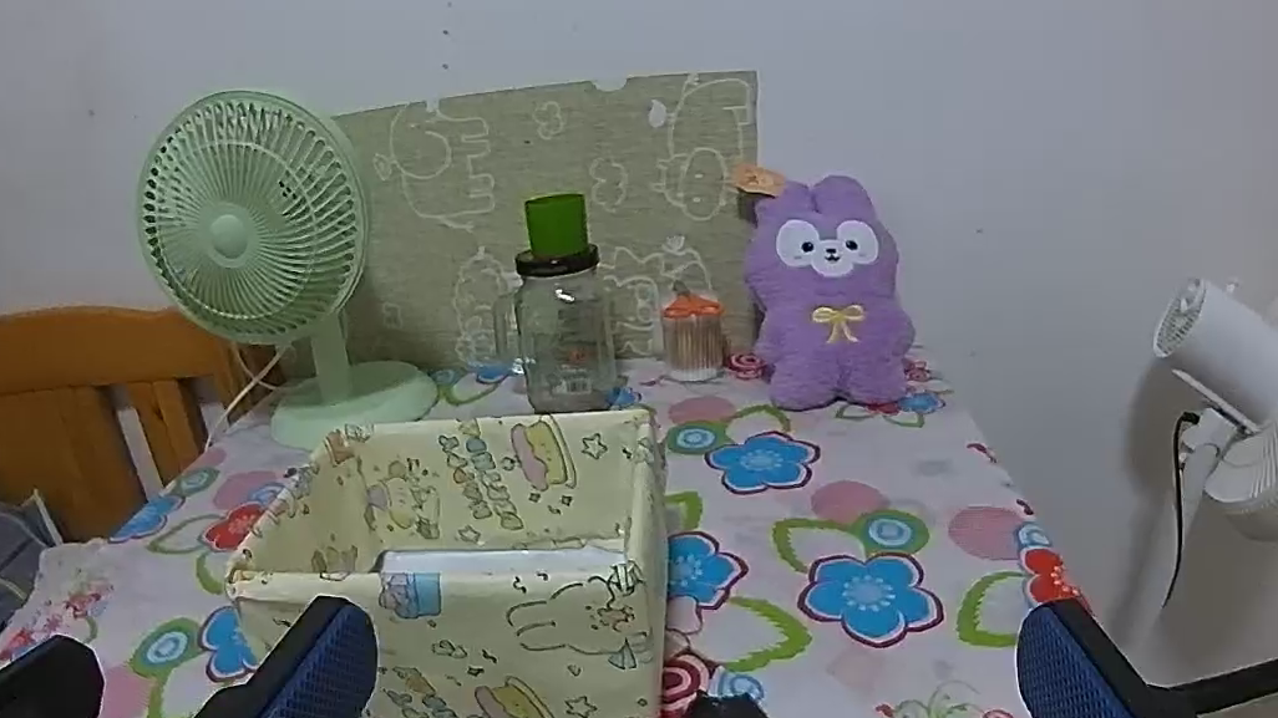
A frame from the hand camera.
Swinging the camera left or right: which one points it more away from the green desk fan?
[A] right
[B] left
A
Would a gripper entering from the right border of the photo reach the green desk fan sooner than one entering from the left border?
[A] yes
[B] no
B
Which way should the wrist shift in the image, left or right, to go from hovering above the green lid to hovering above the purple plush rabbit?
[A] right
[B] left
A
To close the gap between the purple plush rabbit and the green lid by moving only the green lid, which way should the arm slide it in the image, right or left?
[A] right
[B] left
A
